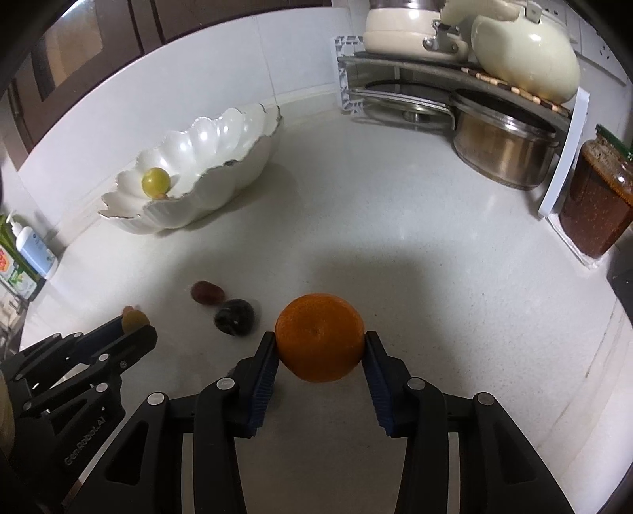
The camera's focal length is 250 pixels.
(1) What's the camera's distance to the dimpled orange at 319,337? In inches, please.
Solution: around 4.0 inches
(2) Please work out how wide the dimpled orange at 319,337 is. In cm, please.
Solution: around 4.1 centimeters
